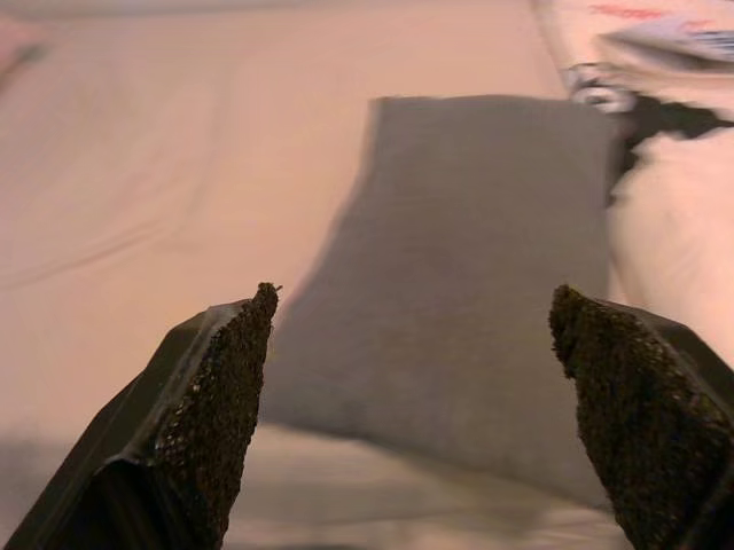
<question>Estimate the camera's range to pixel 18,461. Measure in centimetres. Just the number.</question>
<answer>38.8</answer>
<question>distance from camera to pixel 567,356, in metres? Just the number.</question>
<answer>0.101</answer>
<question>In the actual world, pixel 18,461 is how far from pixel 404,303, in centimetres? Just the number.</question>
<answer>34.6</answer>
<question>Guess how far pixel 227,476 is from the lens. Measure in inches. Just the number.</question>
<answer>3.1</answer>
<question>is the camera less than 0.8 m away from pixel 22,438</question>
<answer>yep</answer>
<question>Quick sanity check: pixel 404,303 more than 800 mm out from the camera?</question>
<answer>nope</answer>
